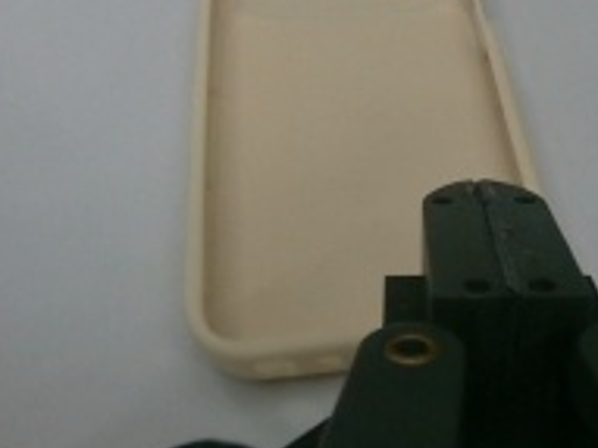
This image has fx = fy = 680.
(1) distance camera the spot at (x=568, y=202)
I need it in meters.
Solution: Approx. 0.164 m.
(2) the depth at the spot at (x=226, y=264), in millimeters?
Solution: Approx. 166 mm.
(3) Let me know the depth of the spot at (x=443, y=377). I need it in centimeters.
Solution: Approx. 6.3 cm.
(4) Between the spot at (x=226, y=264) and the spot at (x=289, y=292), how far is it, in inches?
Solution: Approx. 0.7 in.
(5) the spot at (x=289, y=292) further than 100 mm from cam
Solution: Yes.
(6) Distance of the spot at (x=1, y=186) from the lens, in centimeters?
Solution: Approx. 18.8 cm.
